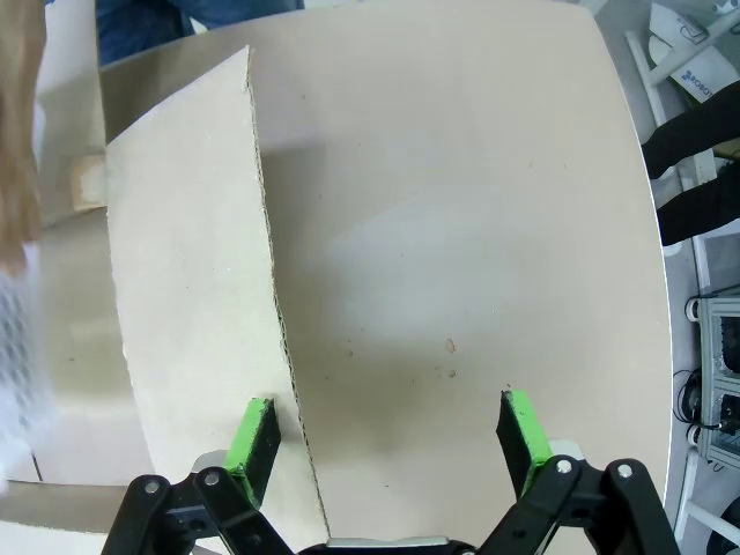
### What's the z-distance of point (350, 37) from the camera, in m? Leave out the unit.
0.318

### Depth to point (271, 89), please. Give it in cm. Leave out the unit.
31.6

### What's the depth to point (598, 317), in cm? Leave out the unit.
31.8

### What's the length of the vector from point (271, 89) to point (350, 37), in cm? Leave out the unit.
8.3

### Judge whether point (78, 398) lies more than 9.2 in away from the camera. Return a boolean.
true

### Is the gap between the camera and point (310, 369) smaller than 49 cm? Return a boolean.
true

